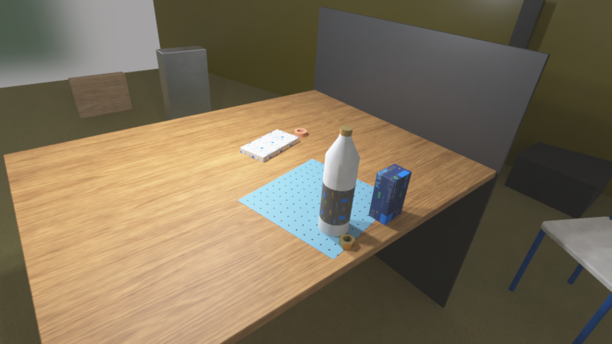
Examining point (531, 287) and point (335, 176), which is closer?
point (335, 176)

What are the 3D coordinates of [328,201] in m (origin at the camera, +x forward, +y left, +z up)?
(0.924, -0.060, -0.078)

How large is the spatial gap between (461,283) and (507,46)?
4.196 ft

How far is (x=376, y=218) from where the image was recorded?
3.434ft

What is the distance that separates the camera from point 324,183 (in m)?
0.920

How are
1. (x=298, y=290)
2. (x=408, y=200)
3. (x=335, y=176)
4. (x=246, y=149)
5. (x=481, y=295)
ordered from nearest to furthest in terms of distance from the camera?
(x=298, y=290), (x=335, y=176), (x=408, y=200), (x=246, y=149), (x=481, y=295)

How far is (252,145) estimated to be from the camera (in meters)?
1.364

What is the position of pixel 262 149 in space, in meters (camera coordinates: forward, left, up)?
(1.336, 0.166, 0.085)

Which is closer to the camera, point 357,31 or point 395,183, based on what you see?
point 395,183

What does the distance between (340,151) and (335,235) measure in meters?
0.256

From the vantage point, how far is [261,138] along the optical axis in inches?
55.69

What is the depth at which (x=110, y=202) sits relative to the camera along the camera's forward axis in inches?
41.12

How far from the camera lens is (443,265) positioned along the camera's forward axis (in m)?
1.694

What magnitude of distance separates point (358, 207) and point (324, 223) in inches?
7.04

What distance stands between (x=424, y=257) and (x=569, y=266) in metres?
1.034

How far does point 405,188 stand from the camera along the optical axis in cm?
102.1

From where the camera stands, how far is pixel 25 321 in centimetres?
157.1
